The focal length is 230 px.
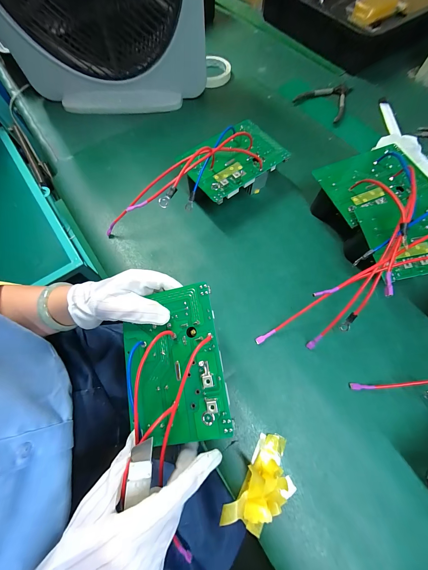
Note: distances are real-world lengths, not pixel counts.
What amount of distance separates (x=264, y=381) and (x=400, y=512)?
0.188 m

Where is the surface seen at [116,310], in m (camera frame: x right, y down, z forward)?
(-0.109, 0.028, 0.261)

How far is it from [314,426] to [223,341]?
149 millimetres

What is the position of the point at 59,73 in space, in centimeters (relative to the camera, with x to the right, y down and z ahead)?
(-30.0, -41.1, 45.3)

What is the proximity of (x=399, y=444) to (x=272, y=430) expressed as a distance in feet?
0.488

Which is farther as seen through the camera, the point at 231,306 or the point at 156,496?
the point at 231,306

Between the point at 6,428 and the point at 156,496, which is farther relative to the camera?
the point at 6,428

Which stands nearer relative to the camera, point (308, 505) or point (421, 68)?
point (308, 505)

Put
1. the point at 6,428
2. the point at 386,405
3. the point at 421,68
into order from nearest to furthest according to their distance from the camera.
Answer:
the point at 6,428
the point at 386,405
the point at 421,68

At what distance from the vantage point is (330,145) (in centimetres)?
46.2

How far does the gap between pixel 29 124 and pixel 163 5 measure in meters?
0.354

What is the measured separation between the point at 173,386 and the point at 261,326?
0.143m

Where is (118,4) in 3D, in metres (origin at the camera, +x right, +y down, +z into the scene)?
(-0.151, -0.443, 0.368)

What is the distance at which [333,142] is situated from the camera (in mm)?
464

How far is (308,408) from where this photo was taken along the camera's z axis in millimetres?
293

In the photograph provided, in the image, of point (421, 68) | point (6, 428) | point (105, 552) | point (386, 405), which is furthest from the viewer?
point (421, 68)

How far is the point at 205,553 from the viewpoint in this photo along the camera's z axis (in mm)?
294

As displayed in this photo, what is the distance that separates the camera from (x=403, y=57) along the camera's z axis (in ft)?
1.818

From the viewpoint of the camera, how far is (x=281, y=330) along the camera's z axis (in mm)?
325

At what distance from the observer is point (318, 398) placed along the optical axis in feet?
0.973

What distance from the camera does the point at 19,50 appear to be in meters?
0.422

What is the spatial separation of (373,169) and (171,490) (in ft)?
1.600

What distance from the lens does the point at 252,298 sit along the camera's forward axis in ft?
1.139
